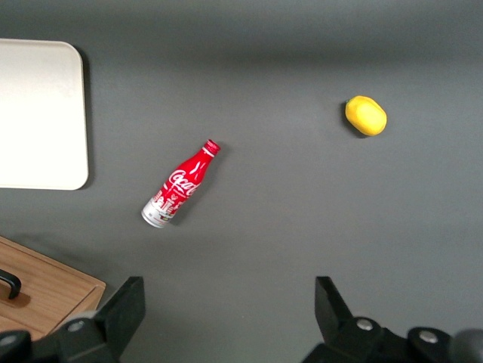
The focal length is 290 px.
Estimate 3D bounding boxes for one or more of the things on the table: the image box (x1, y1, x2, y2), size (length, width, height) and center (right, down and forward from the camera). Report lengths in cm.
yellow lemon: [345, 95, 387, 136], [7.5, 5.3, 4.6], [22.2, -12.1, 53.0] cm

